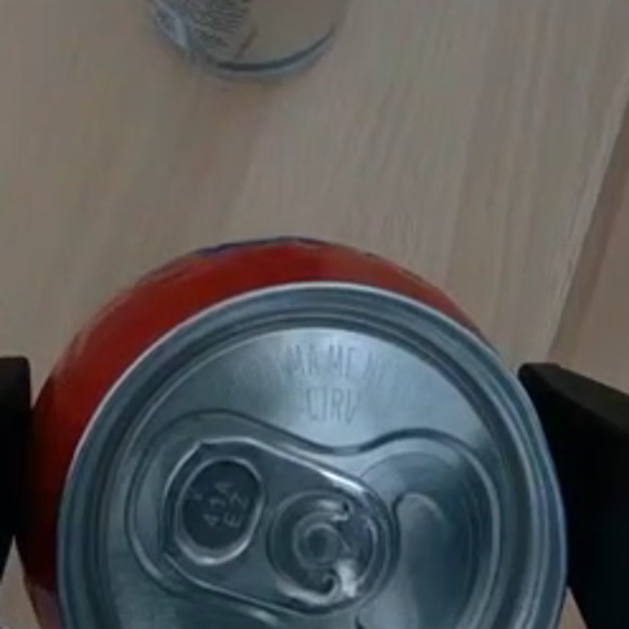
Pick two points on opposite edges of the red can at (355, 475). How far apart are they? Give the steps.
True size ≈ 5.9 cm
Opposite edges: (29, 475), (556, 475)
Apparent size = 556 - 29 = 527 px
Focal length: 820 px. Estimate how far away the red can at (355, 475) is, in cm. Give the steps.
Depth = focal length * true size / apparent size = 820 * 5.9 / 527 = 9.2 cm
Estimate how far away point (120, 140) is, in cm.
21.2
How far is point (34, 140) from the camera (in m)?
0.212
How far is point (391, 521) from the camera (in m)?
0.090
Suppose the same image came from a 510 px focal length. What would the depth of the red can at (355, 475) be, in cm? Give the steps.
Depth = focal length * true size / apparent size = 510 * 5.9 / 527 = 5.7 cm
